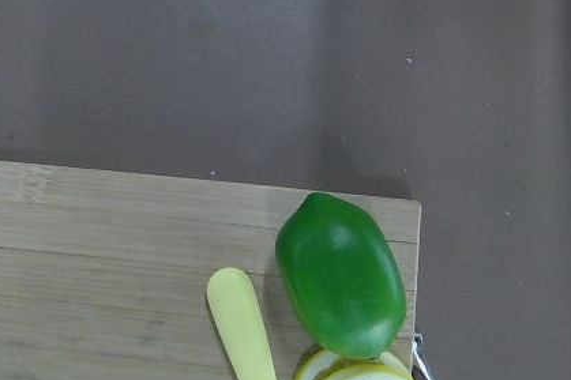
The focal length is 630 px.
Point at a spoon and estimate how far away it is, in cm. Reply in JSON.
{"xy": [232, 297], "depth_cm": 29.3}
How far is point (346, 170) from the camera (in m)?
0.322
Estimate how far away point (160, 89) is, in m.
0.329
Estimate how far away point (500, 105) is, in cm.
32.4
